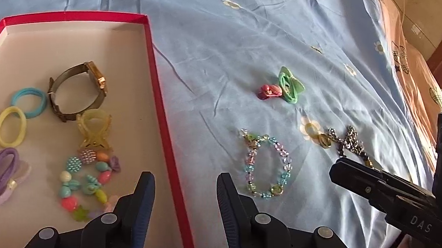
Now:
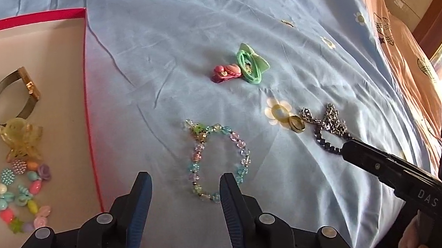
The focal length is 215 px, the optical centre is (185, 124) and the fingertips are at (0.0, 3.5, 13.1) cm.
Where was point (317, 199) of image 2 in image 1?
[341, 203]
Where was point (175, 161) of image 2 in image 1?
[234, 163]
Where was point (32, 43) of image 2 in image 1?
[91, 39]
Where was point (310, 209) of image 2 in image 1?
[335, 211]
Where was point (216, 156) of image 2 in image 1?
[265, 161]
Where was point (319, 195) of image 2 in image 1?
[342, 200]
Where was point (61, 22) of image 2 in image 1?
[121, 24]
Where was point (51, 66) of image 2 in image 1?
[114, 65]
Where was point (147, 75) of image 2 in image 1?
[205, 86]
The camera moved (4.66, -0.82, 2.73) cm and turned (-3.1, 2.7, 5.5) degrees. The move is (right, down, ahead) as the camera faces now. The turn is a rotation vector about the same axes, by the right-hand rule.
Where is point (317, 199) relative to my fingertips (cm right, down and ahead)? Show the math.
Match in image 1: (341, 203)
Lens distortion: too large to triangulate
Depth ≈ 16.2 cm
Right of the camera ≈ 12.2 cm
Down from the camera ≈ 6.9 cm
From the fingertips = (right, down, depth) - fingertips = (12.2, 6.9, 16.2) - (0.0, 3.5, 13.1) = (12.2, 3.4, 3.1) cm
Would closing now pinch that exact spot? no
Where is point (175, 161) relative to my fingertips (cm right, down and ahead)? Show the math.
Match in image 1: (234, 163)
Lens distortion: small
Without the rotation = (234, 163) rotated by (3.1, -2.7, -5.5) degrees = (226, 146)
Disparity in x = 226 - 175 = 51 px
Pixels from centre = 226 - 185 = 41 px
Depth = (focal length × move right - pixels from centre × move ahead) / disparity = (215 × 4.66 - 41 × 2.73) / 51 = (1001.9 - 111.93) / 51 = 889.97 / 51 = 17.5 cm
Right of the camera = (x - centre x) × depth / focal length = (175 - 185) × 17.5 / 215 = -0.8 cm
Down from the camera = (y - centre y) × depth / focal length = (161 - 124) × 17.5 / 215 = 3.0 cm
From the fingertips = (right, down, depth) - fingertips = (-0.8, 3.0, 17.5) - (0.0, 3.5, 13.1) = (-0.8, -0.5, 4.4) cm
Would closing now pinch that exact spot? no
